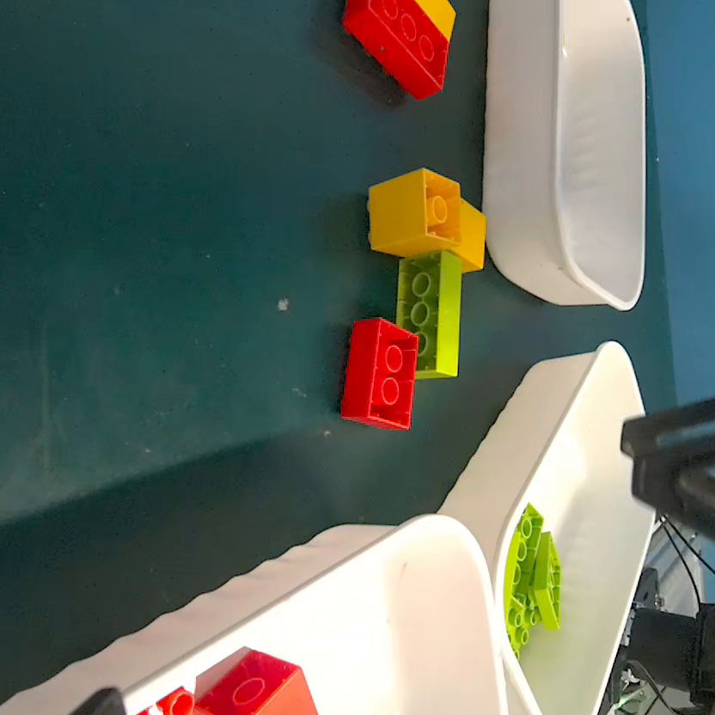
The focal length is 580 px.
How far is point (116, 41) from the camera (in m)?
0.213
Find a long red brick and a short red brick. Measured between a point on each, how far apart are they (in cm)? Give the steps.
Long red brick: at (396, 27), depth ≈ 30.2 cm
Short red brick: at (381, 372), depth ≈ 29.2 cm
Offset across the image ≈ 16.9 cm
Depth offset = 30.2 - 29.2 = 1.0 cm
Straight-line distance = √(offset across the image² + depth offset²) = √(16.9² + 1.0²) = 16.9 cm
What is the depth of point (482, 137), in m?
0.406
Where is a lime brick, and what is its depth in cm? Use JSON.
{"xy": [430, 314], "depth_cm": 31.5}
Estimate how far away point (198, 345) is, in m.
0.233
